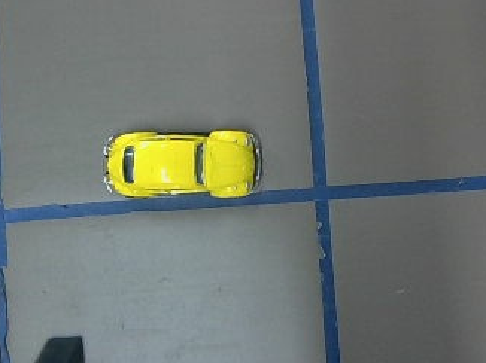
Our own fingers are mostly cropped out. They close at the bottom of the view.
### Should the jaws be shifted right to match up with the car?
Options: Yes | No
No

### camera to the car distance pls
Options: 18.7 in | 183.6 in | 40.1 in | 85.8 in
18.7 in

